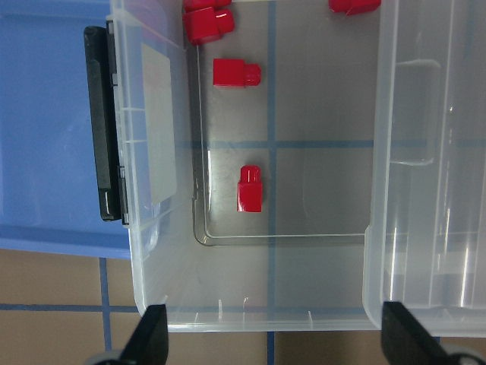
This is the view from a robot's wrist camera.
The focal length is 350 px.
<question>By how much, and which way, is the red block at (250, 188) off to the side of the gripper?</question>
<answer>0.7 cm left</answer>
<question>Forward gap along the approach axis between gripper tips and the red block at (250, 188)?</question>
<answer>28.3 cm</answer>
